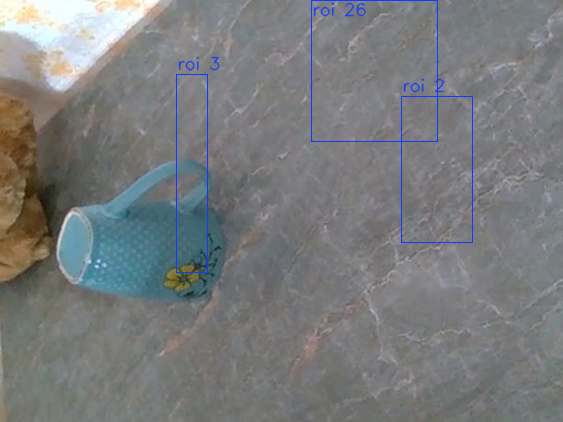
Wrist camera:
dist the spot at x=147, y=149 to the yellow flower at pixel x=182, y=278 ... 17 cm
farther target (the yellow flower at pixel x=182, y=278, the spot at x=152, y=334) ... the spot at x=152, y=334
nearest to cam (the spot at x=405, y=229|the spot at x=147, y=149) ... the spot at x=405, y=229
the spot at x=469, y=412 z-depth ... 32 cm
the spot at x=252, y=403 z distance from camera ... 45 cm
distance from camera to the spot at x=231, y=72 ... 50 cm
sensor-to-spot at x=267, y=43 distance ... 47 cm
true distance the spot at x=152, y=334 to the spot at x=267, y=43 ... 28 cm
